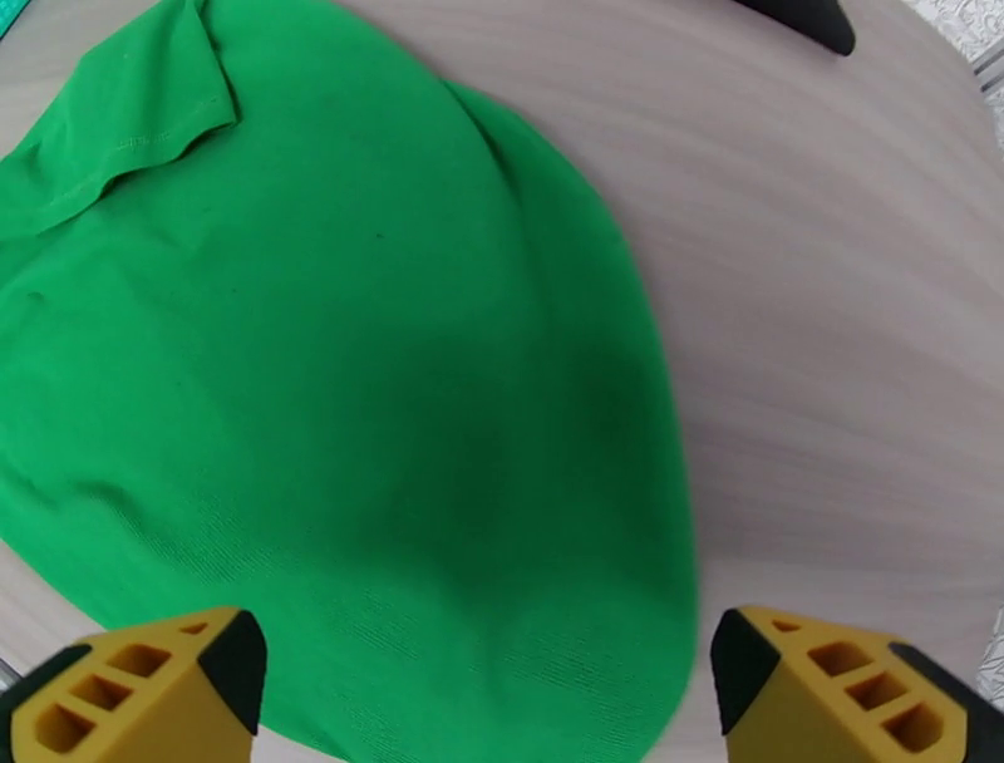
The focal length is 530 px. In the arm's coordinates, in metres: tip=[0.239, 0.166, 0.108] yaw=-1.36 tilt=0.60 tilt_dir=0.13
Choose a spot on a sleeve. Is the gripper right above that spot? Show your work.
Sleeve: pixel (139, 113)
Spot straight below the gripper: (488, 557)
Offset right in the image ≈ -0.174 m
Offset up in the image ≈ 0.198 m
Image right, in the arm's axes = (cos(yaw), sin(yaw)) = (cos(-1.36), sin(-1.36)) = (0.209, -0.978)
Image up, in the arm's axes = (-sin(yaw), cos(yaw)) = (0.978, 0.209)
Move = offset right × image right + offset up × image up = -0.174 × (0.209, -0.978) + 0.198 × (0.978, 0.209) = (0.157, 0.212) m
New position = tip + move = (0.239, 0.166) + (0.157, 0.212) = (0.396, 0.378) m
Length of the move = √(0.157² + 0.212²) = 0.264 m
Lined up (within 0.02 m)? 0.264 ≥ 0.02, so no
